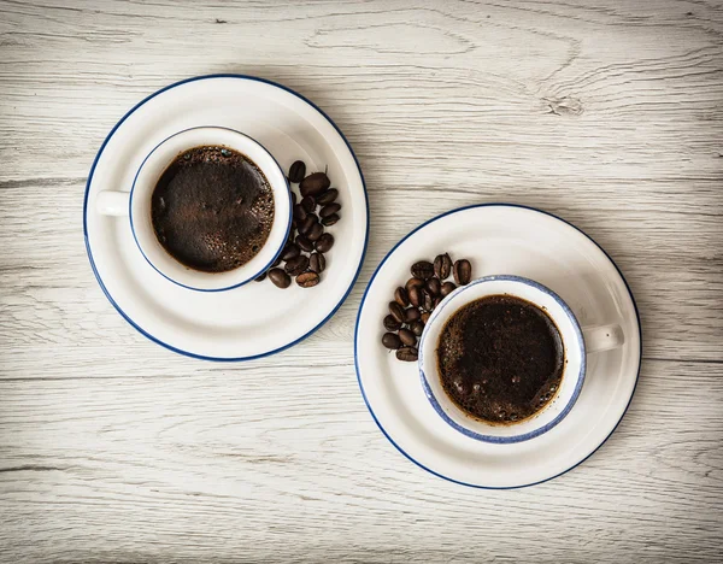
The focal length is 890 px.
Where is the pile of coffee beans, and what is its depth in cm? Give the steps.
Location: (306, 230)
Edges: (297, 283), (319, 172)
Span in pixels = √((319 − 297)² + (283 − 172)²) = 113 px
Real span ≈ 5.6 cm
Depth = focal length × real span ÷ span in pixels = 890 × 5.6 ÷ 113 = 44.1 cm
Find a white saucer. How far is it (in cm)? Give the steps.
Location: (509, 257)
Edges: (434, 471), (566, 223)
Span in pixels = √((566 − 434)² + (471 − 223)²) = 281 px
Real span ≈ 14.0 cm
Depth = focal length × real span ÷ span in pixels = 890 × 14.0 ÷ 281 = 44.3 cm
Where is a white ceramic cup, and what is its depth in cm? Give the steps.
Location: (570, 352)
Edges: (423, 381), (621, 330)
Span in pixels = √((621 − 423)² + (381 − 330)²) = 204 px
Real span ≈ 9.5 cm
Depth = focal length × real span ÷ span in pixels = 890 × 9.5 ÷ 204 = 41.4 cm
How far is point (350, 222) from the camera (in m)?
0.442
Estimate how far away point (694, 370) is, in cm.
46.3
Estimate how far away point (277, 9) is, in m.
0.458
